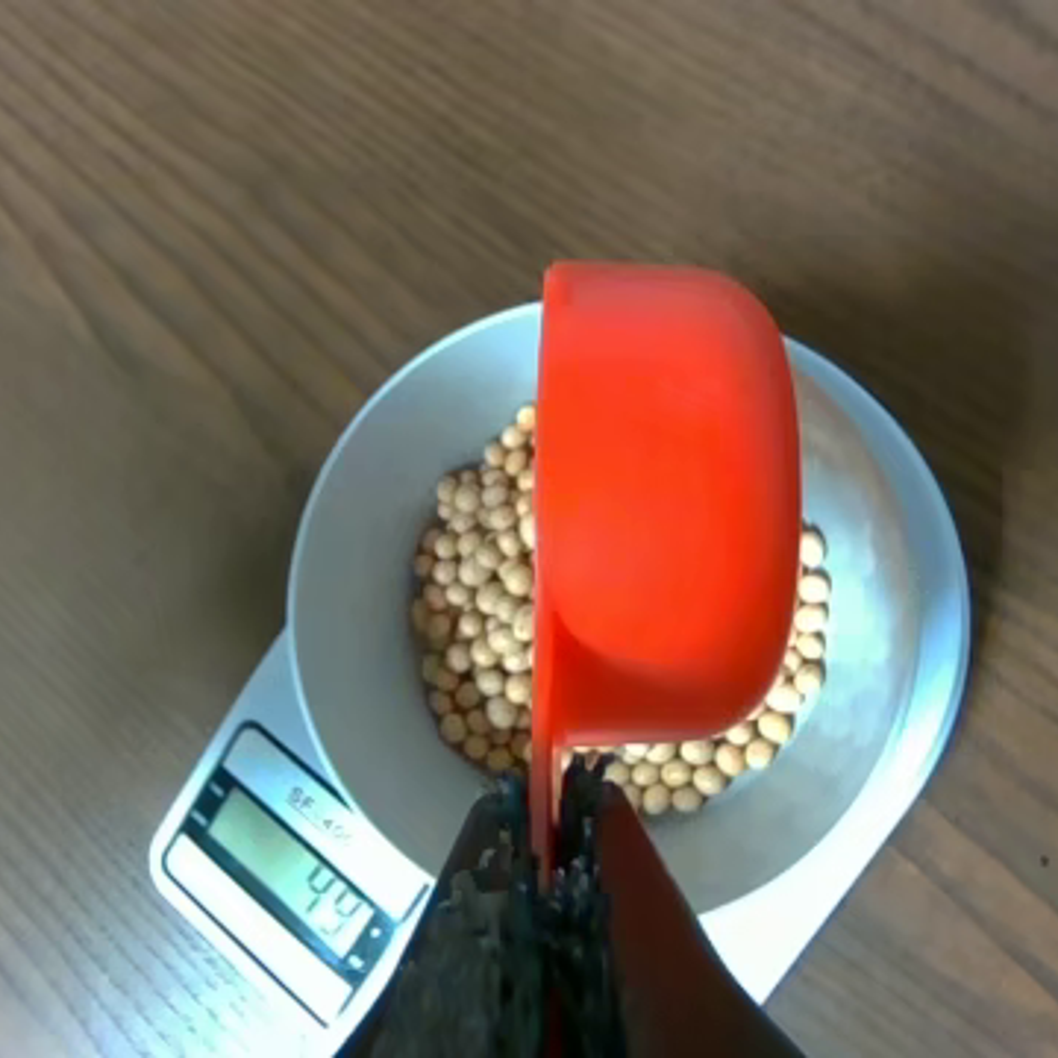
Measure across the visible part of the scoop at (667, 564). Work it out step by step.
Real span ≈ 2.6 cm
Opposite edges: (537, 562), (796, 567)
Span in pixels = √((796 − 537)² + (567 − 562)²) = 259 px
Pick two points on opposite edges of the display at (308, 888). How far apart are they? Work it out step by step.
Real span ≈ 5.2 cm
Opposite edges: (220, 805), (357, 934)
Span in pixels = √((357 − 220)² + (934 − 805)²) = 188 px
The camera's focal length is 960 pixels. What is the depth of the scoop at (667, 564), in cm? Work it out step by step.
Depth = focal length × real span ÷ span in pixels = 960 × 2.6 ÷ 259 = 9.6 cm
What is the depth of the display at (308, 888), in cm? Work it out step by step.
Depth = focal length × real span ÷ span in pixels = 960 × 5.2 ÷ 188 = 26.6 cm
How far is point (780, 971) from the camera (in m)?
0.22
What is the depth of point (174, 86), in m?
0.31
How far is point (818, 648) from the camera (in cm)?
20.3
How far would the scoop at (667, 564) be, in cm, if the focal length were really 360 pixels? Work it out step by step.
Depth = focal length × real span ÷ span in pixels = 360 × 2.6 ÷ 259 = 3.6 cm
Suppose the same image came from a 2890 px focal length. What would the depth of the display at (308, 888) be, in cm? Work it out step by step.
Depth = focal length × real span ÷ span in pixels = 2890 × 5.2 ÷ 188 = 79.9 cm
